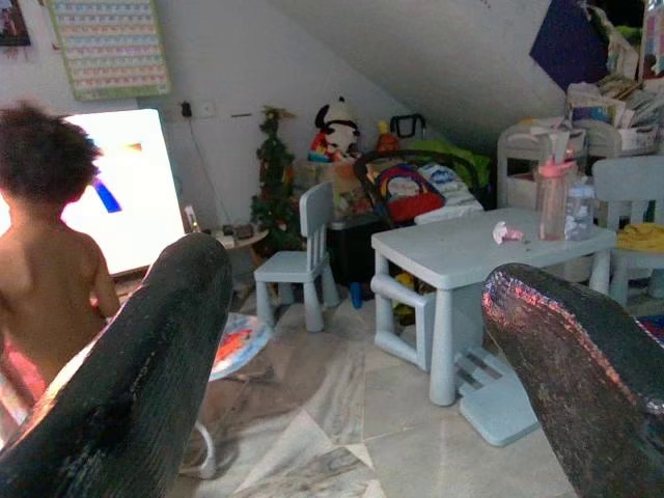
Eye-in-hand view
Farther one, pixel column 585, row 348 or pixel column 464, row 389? Pixel column 464, row 389
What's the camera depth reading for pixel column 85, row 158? About 89.2 centimetres
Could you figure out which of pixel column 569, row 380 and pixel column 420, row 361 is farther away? Pixel column 420, row 361
